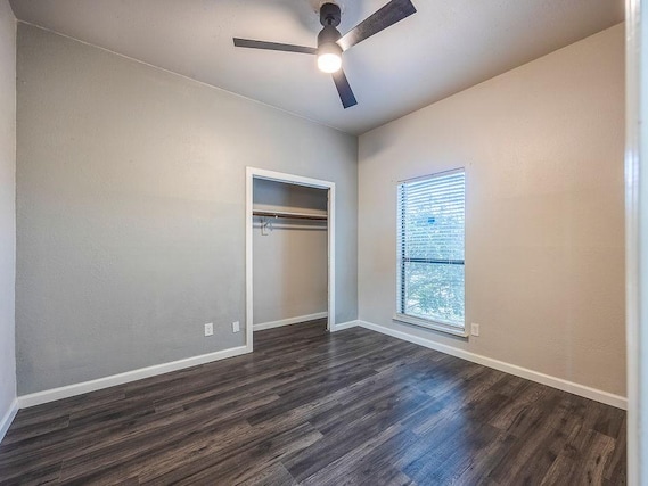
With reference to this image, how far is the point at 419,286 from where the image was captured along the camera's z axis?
3472mm

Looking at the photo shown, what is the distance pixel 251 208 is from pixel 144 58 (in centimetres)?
158

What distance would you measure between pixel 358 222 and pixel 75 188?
309 cm

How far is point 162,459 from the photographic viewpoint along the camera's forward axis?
1.64 metres

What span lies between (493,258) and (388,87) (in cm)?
197

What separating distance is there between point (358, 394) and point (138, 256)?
2198mm

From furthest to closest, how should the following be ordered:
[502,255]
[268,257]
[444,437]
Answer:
[268,257], [502,255], [444,437]

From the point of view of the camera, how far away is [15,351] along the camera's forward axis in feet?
6.89

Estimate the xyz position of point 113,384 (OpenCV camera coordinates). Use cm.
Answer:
(-174, 117, 245)

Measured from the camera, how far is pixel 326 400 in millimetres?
2209

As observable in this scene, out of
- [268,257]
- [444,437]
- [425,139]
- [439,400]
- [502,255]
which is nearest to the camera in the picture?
[444,437]

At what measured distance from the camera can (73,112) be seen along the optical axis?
2.32m

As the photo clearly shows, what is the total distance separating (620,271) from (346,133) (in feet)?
10.6

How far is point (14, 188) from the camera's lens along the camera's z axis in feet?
6.84

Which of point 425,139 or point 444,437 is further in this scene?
point 425,139

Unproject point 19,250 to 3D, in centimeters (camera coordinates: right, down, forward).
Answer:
(-218, 6, 212)

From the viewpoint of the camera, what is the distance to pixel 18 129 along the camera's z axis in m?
2.13

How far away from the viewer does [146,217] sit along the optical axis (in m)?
2.62

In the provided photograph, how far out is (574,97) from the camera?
89.1 inches

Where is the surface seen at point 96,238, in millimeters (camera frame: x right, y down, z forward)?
(-1851, -37, 2403)

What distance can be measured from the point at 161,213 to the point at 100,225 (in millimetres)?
456

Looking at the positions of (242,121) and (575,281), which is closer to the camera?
(575,281)
